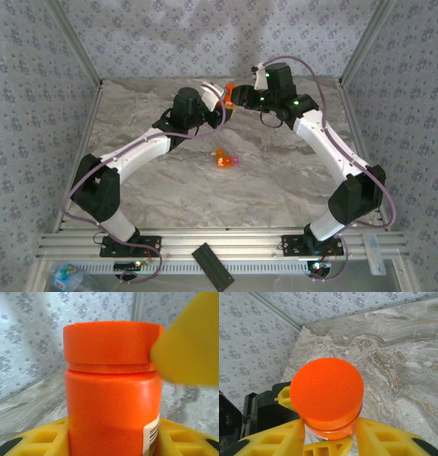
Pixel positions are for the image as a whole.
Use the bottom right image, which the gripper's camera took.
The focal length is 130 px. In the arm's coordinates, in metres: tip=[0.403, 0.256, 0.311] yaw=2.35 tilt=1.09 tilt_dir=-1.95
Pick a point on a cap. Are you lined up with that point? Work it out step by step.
Cap: at (326, 391)
Going straight down, the gripper lands at: (330, 424)
Gap right in the image ≈ 0.010 m (measured parallel to the ground, though from here the point appears left of the landing spot)
Gap up in the image ≈ 0.018 m
Image right, in the arm's axes = (cos(yaw), sin(yaw)) = (cos(2.35), sin(2.35)) = (-0.703, 0.711)
Image up, in the arm's axes = (-sin(yaw), cos(yaw)) = (-0.711, -0.703)
Move = gap right × image right + gap up × image up = 0.010 × (-0.703, 0.711) + 0.018 × (-0.711, -0.703) = (-0.020, -0.006) m
Target = tip + move = (0.403, 0.256) + (-0.020, -0.006) = (0.383, 0.250) m
Distance to move = √((-0.020)² + (-0.006)²) = 0.021 m
Lined up (within 0.02 m)? 0.021 ≥ 0.02, so no
